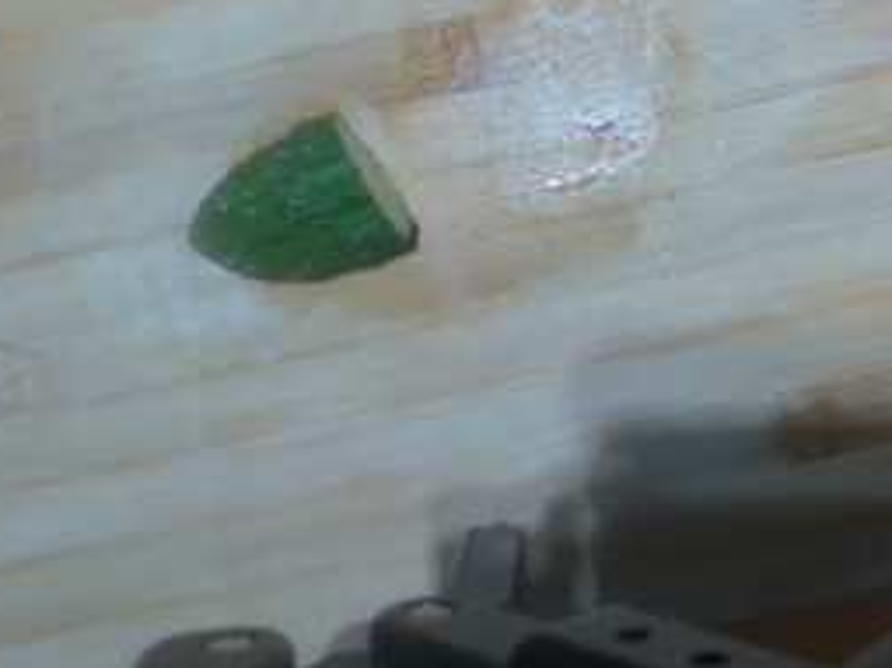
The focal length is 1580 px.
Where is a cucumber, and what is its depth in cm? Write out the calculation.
Pixel: (302, 218)
Endpoints: (227, 268), (380, 170)
Span in the image = sqrt((380 - 227)**2 + (268 - 170)**2) = 182 px
Real span ~ 4.7 cm
Depth = focal length * real span / span in the image = 1580 * 4.7 / 182 = 40.8 cm
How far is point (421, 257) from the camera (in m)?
0.41
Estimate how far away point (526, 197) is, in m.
0.41
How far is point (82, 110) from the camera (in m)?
0.41
